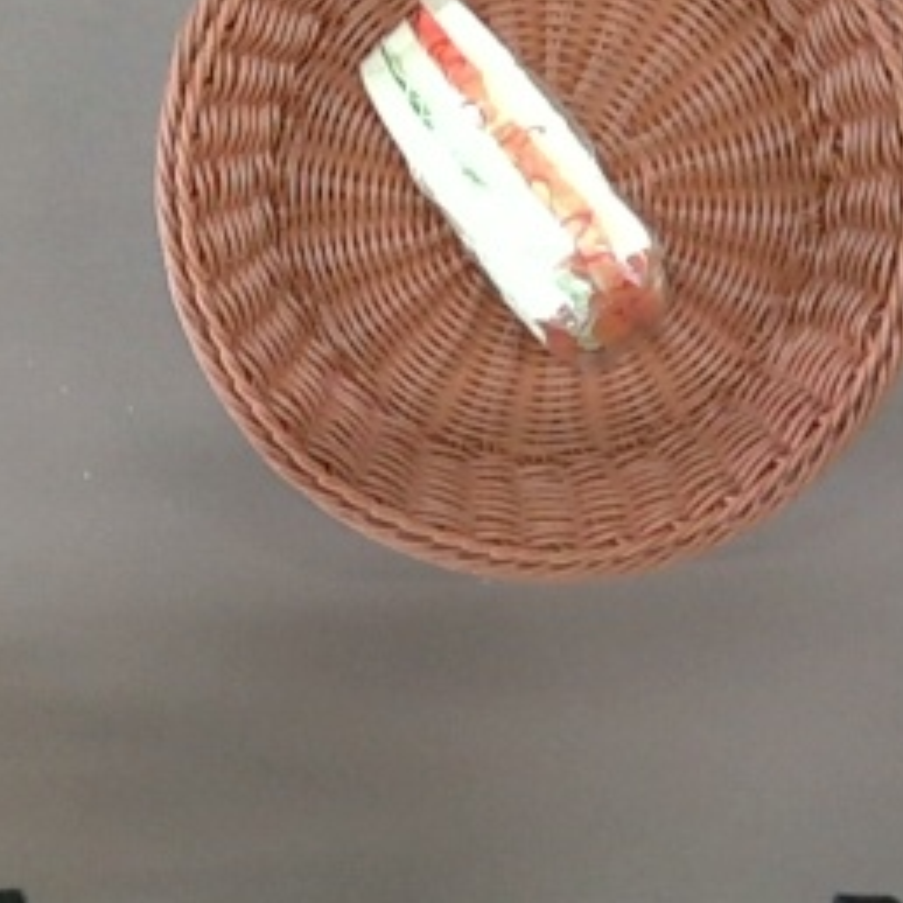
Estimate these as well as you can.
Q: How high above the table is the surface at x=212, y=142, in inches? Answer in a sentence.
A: Measured up from the table, the surface at x=212, y=142 is at 1.7 in.
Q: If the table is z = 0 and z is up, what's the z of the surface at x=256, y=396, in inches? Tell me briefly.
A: The surface at x=256, y=396 is 2.0 in above the table.
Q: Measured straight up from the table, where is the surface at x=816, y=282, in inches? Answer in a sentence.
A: Measured up from the table, the surface at x=816, y=282 is at 0.8 in.
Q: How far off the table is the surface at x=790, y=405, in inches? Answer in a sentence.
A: Relative to the table, the height of the surface at x=790, y=405 is 1.4 in.
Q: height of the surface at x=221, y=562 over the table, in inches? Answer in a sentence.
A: Measured up from the table, the surface at x=221, y=562 is at 0.0 in.
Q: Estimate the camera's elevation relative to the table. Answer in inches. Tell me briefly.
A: The camera is 22.4 in above the table.
